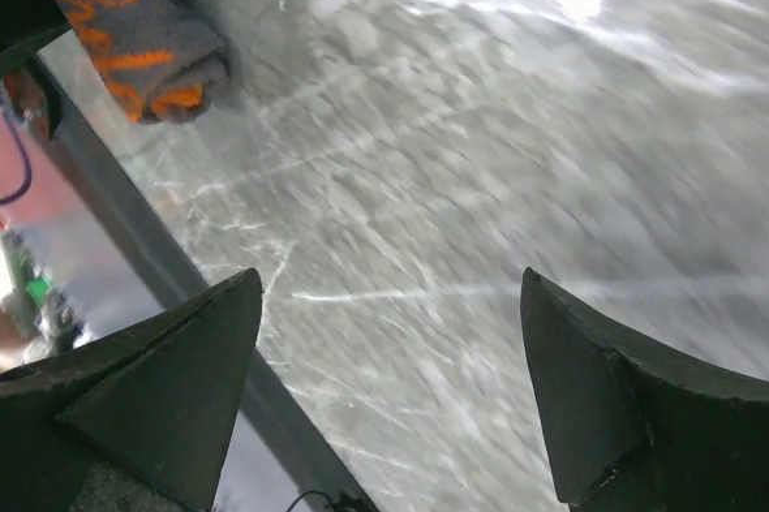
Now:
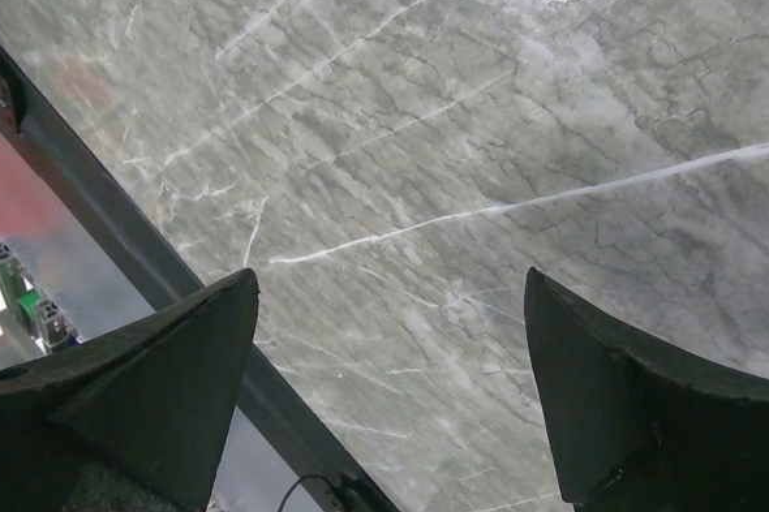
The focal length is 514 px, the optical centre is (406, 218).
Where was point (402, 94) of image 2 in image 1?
[439, 178]
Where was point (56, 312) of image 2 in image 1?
[65, 303]
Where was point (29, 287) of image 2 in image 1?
[36, 274]
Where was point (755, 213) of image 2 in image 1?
[754, 335]
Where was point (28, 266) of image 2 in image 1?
[40, 256]
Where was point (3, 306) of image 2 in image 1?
[9, 291]
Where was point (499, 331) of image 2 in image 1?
[511, 393]
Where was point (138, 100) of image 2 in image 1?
[177, 133]
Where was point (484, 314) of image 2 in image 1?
[498, 377]
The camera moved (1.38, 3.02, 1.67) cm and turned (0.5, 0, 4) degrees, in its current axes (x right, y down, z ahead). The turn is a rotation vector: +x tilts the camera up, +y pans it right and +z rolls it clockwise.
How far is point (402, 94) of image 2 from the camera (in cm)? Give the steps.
Match in image 1: (439, 178)
Lens distortion: small
Corrected for the turn = (439, 178) rotated by (-0.5, 0, -4) degrees = (436, 180)
Disparity in y = 180 - 94 = 86 px
Pixels from centre = 180 - 218 = -38 px
Depth = (focal length · move down - pixels from centre · move ahead) / disparity = (514 · 3.02 - (-38) · 1.67) / 86 = (1552.28 - (-63.46)) / 86 = 1615.74 / 86 = 18.8 cm
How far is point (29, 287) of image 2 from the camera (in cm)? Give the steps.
Match in image 1: (36, 274)
Lens distortion: small
Corrected for the turn = (36, 274) rotated by (-0.5, 0, -4) degrees = (41, 304)
Disparity in y = 304 - 287 = 17 px
Pixels from centre = 304 - 218 = 86 px
Depth = (focal length · move down - pixels from centre · move ahead) / disparity = (514 · 3.02 - 86 · 1.67) / 17 = (1552.28 - 143.62) / 17 = 1408.66 / 17 = 82.9 cm
